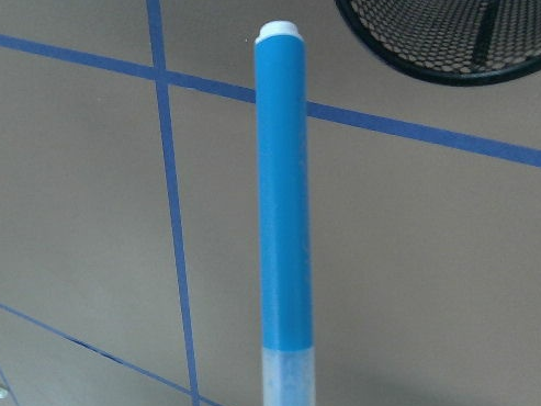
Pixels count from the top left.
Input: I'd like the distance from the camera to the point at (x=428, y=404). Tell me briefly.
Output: Along the camera's viewing axis, the point at (x=428, y=404) is 43.6 centimeters out.
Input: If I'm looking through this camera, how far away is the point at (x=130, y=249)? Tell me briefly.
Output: The estimated depth of the point at (x=130, y=249) from the camera is 48.5 centimeters.
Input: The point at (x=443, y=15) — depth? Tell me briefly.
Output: The distance between the lens and the point at (x=443, y=15) is 22.0 centimeters.
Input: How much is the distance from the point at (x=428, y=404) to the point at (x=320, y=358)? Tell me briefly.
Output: As the crow flies, the point at (x=428, y=404) to the point at (x=320, y=358) is 9.6 centimeters.
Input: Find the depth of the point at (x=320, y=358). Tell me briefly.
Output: The range from the camera to the point at (x=320, y=358) is 46.2 centimeters.
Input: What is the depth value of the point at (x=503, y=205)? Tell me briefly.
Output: The point at (x=503, y=205) is at a depth of 30.3 centimeters.
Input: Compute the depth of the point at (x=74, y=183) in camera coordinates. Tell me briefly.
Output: Relative to the camera, the point at (x=74, y=183) sits at a depth of 45.9 centimeters.
